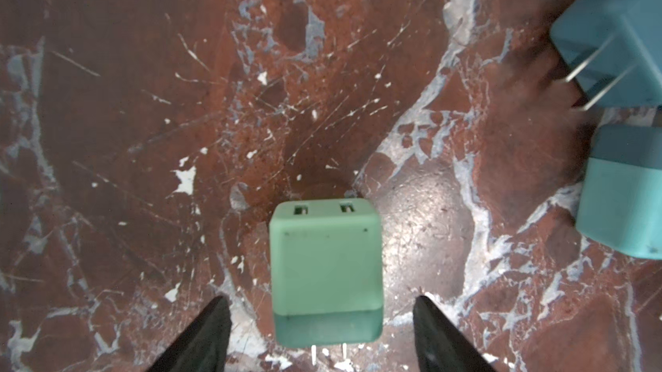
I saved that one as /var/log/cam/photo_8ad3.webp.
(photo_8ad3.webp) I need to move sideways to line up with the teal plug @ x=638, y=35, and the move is 10.3cm right.
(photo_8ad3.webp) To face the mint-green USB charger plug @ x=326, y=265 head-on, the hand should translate 0.2cm right and 1.3cm up.
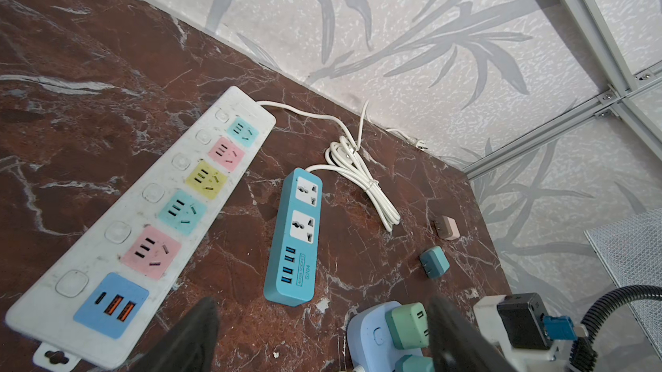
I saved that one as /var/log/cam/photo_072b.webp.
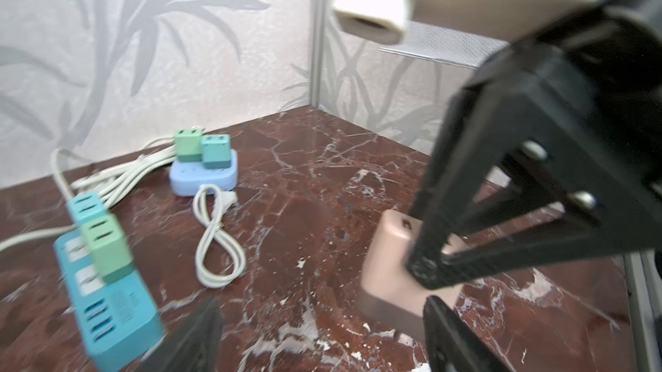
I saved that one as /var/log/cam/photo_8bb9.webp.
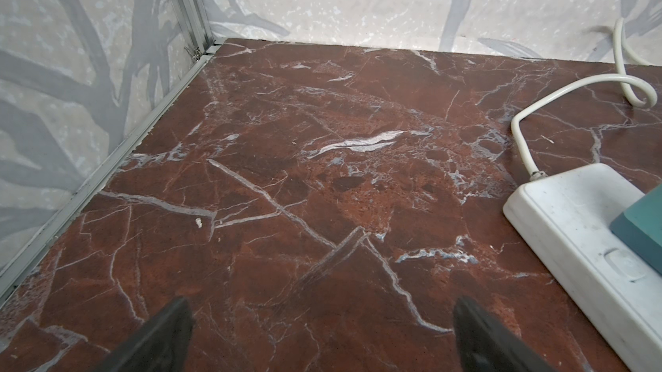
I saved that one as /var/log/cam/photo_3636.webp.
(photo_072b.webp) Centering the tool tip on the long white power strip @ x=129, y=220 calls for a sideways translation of 16.8cm left.
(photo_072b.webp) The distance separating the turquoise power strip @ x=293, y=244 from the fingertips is 23.2cm.
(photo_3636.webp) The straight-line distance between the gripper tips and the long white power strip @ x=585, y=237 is 17.8cm.
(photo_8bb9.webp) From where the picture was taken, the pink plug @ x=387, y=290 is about 12.1cm away.
